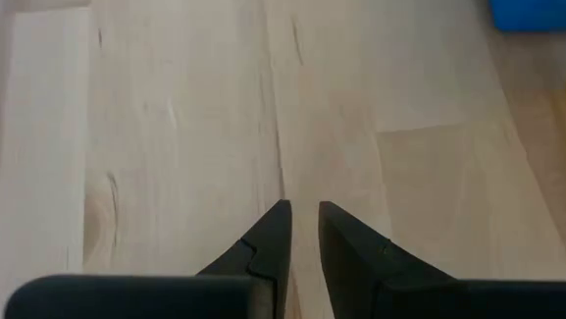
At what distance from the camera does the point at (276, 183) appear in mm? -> About 146 mm.
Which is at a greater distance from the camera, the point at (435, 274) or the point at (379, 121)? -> The point at (379, 121).
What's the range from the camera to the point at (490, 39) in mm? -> About 162 mm.
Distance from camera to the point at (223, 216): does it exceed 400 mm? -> No.
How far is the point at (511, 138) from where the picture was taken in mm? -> About 150 mm.
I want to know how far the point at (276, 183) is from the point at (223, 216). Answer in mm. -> About 28 mm.
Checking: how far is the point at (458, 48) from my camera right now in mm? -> About 160 mm.
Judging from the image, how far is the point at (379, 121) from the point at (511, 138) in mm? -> About 63 mm.
